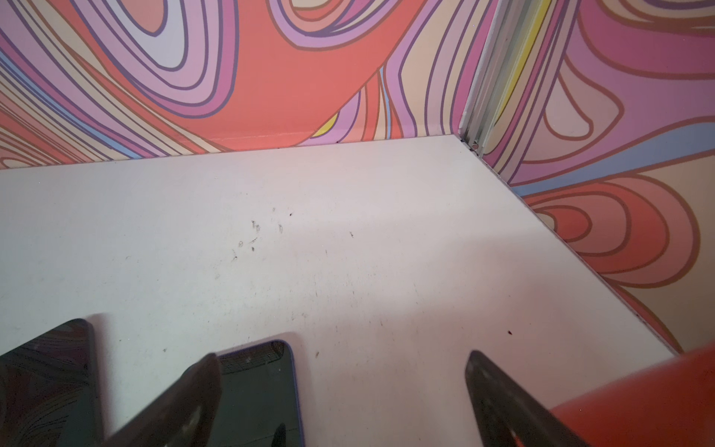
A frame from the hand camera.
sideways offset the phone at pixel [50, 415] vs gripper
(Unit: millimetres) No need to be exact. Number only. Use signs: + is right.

-176

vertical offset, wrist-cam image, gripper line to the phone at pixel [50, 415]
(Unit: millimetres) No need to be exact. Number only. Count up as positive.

-73

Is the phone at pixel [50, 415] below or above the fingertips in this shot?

below

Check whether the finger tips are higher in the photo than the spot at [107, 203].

no

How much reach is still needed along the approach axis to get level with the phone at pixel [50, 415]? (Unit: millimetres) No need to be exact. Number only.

21

